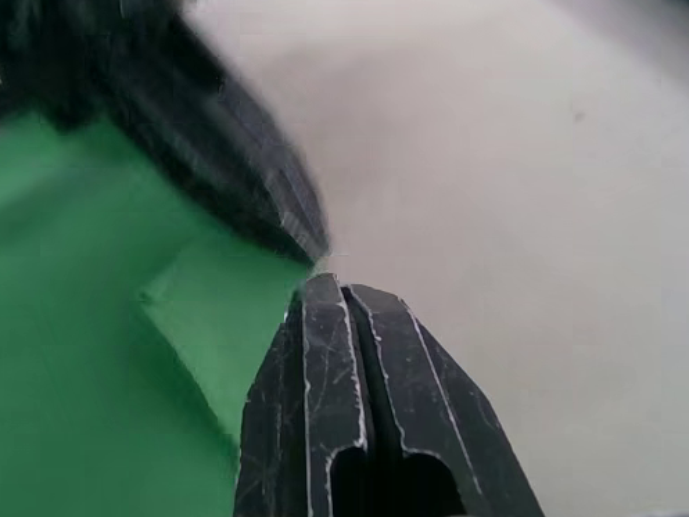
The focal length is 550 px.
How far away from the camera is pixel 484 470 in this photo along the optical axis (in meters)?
0.060

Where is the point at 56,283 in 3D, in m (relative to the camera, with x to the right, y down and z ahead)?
(-0.072, 0.006, 0.132)

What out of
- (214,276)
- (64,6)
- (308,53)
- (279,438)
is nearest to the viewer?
(279,438)

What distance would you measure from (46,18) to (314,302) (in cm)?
9.5

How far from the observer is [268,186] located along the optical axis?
13.1cm

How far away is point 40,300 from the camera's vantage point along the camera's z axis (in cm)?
12.8

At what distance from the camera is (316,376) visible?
2.64 inches

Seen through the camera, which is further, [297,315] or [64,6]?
[64,6]

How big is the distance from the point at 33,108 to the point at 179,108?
3.8 centimetres

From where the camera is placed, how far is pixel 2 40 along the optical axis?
117 millimetres

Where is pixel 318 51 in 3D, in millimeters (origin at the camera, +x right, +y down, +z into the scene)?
(-11, -82, 213)

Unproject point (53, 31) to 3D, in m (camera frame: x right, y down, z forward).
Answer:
(-0.067, -0.052, 0.118)

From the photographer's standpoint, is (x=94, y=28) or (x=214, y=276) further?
(x=214, y=276)

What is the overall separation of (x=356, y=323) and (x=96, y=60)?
9.5 centimetres

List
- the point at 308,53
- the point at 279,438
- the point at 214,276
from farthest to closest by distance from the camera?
1. the point at 308,53
2. the point at 214,276
3. the point at 279,438

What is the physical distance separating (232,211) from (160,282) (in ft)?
0.092

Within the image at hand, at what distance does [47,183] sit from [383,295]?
0.114 m

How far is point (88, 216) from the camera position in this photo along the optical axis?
14.5 centimetres

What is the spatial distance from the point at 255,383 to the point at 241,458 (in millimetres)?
11

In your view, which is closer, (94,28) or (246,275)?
(94,28)

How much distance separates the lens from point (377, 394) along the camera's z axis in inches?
2.62

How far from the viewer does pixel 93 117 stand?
142 mm

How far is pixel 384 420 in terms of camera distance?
2.51 inches
